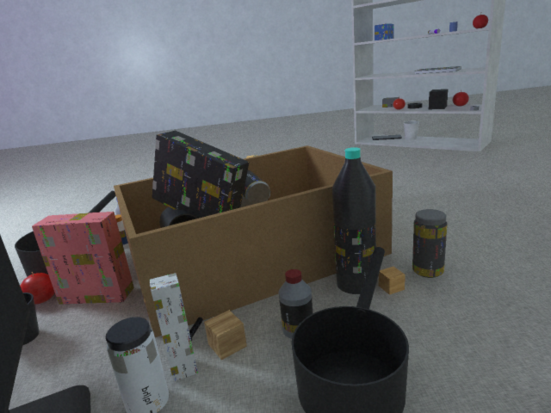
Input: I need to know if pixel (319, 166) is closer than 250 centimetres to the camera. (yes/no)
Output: Yes
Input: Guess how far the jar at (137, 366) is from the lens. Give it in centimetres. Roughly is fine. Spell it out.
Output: Fifty-six centimetres
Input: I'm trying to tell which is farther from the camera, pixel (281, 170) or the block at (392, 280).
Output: Pixel (281, 170)
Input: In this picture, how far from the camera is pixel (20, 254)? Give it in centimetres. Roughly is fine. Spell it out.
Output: Ninety-six centimetres
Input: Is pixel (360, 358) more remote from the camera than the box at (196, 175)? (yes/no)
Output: No
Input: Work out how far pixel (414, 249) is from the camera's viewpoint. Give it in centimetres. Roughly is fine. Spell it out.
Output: Eighty-eight centimetres
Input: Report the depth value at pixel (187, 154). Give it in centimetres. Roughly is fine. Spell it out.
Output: Eighty-four centimetres
